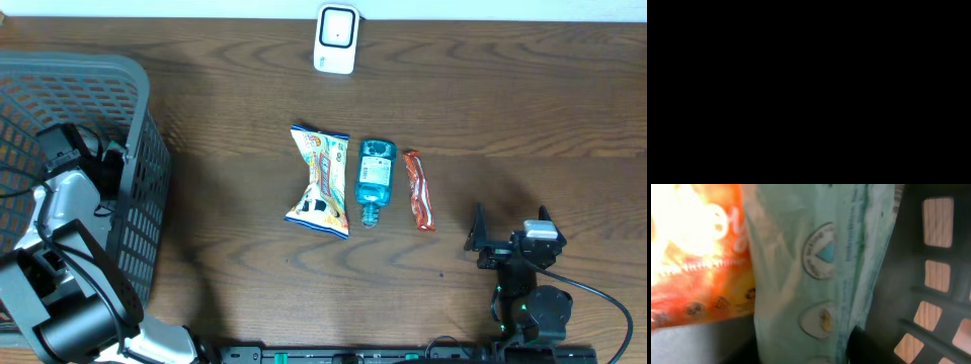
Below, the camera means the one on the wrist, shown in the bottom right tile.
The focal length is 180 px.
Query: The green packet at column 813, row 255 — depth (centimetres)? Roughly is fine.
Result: 6 cm
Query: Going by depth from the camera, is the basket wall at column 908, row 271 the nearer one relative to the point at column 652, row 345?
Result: no
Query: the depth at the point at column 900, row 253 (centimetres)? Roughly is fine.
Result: 11 cm
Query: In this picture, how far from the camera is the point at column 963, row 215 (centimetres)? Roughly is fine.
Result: 8 cm
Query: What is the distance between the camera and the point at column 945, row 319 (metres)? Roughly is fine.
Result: 0.10 m
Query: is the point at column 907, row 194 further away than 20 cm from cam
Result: no
